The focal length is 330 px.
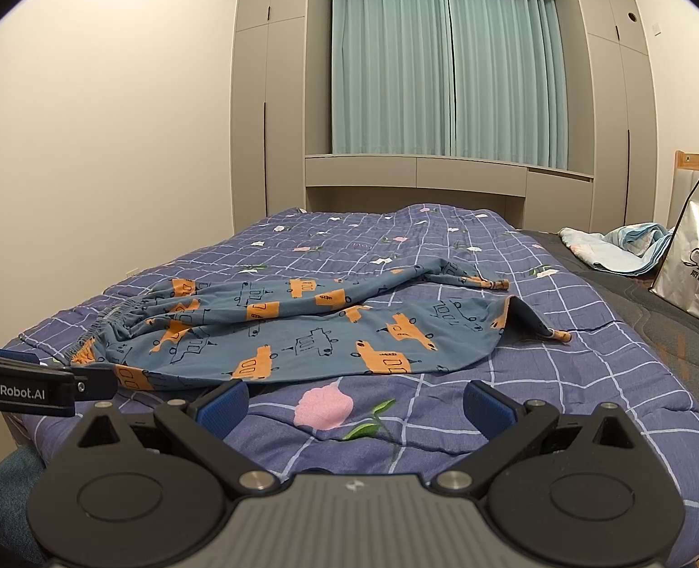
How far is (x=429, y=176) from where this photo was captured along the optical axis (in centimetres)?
185.8

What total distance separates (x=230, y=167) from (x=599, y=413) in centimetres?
237.1

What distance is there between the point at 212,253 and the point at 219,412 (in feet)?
2.582

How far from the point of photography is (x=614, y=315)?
0.365 m

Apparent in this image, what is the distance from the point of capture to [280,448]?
20.4 centimetres

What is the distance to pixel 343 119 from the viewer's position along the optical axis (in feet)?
7.486

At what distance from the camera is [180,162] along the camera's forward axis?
1628 mm

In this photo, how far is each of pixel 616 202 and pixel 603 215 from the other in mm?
139

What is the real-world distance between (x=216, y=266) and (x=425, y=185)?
148.8cm

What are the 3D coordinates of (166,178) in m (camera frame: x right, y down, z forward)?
(-0.978, -0.577, 1.547)

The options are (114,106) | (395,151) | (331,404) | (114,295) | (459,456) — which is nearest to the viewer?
(459,456)

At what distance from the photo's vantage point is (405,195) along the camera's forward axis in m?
2.031

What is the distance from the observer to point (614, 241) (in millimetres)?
949

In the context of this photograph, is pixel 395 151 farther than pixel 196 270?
Yes

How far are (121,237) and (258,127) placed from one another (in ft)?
3.765

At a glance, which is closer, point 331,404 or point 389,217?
point 331,404

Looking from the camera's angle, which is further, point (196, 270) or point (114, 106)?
point (114, 106)

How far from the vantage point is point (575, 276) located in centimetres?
50.1

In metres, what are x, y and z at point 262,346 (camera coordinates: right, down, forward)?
(-0.100, 0.070, 0.371)

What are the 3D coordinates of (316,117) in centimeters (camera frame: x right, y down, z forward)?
(-22.6, -114.0, 209.5)

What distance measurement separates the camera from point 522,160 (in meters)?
2.053

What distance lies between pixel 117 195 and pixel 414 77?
204.6 cm

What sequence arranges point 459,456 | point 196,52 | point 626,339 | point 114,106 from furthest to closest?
point 196,52
point 114,106
point 626,339
point 459,456
